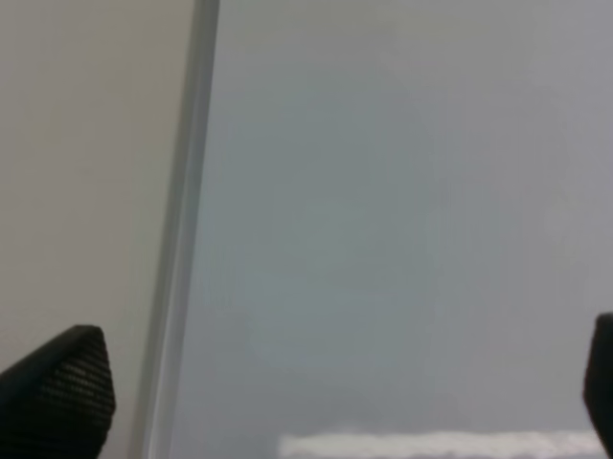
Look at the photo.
Q: What's the depth of the whiteboard near (401, 191) in this frame? Tell me briefly.
A: Close to 16.3 inches.
Q: Depth to the spot at pixel (464, 62), please. Tell me briefly.
A: 18.7 inches, roughly.
Q: What's the range from the camera to the spot at pixel (181, 270)? Tell me briefly.
A: 15.0 inches, roughly.
Q: Length of the straight line joining the spot at pixel (387, 72) and the whiteboard near (401, 191)? Tell me briefly.
A: 4.5 inches or so.
Q: Give me the range from the camera to the spot at pixel (88, 27). Tell me briefly.
A: Estimated at 19.8 inches.
